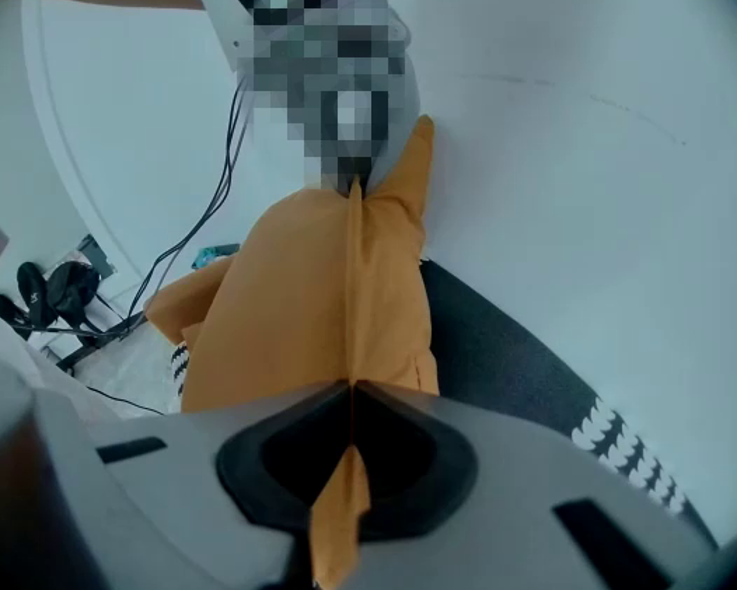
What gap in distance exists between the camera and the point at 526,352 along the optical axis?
26.5 cm

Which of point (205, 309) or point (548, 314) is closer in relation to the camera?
point (548, 314)

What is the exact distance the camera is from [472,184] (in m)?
0.259

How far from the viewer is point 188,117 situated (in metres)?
0.574

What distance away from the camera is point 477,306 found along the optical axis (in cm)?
31.7

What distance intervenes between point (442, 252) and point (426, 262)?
0.109 ft

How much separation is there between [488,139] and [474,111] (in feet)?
0.136

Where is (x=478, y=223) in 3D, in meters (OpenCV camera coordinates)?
(0.161, -0.102, 0.281)

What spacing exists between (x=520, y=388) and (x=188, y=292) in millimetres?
797

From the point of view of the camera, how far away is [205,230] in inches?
37.54

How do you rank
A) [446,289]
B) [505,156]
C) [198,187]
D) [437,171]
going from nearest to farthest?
[505,156] → [437,171] → [446,289] → [198,187]

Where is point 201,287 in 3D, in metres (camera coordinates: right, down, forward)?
(-0.490, -0.014, 0.521)

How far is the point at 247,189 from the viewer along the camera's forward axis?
95.5 centimetres

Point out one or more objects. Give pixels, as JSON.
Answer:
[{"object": "dark patterned cushion", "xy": [558, 387]}]

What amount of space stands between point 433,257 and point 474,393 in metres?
0.245

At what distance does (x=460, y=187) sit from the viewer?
10.90 inches

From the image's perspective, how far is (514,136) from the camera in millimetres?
183
